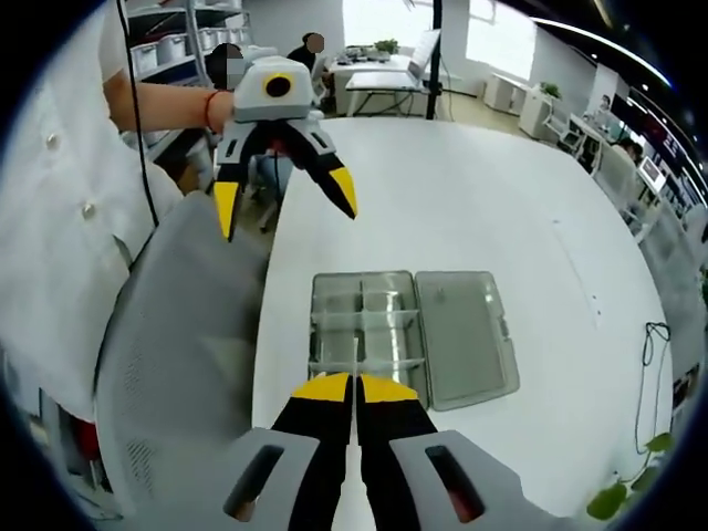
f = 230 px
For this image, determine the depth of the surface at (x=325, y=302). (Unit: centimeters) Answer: Maybe 29.8 cm.
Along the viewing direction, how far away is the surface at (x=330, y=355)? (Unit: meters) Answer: The depth is 0.261 m.
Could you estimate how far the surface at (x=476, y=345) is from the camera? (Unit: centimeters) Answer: Looks like 23.8 cm.
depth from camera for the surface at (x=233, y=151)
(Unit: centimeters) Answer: Approximately 16.5 cm.
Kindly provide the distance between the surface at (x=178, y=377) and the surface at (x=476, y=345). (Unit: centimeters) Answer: My estimate is 33.7 cm.
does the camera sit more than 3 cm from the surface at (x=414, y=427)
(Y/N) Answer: Y.
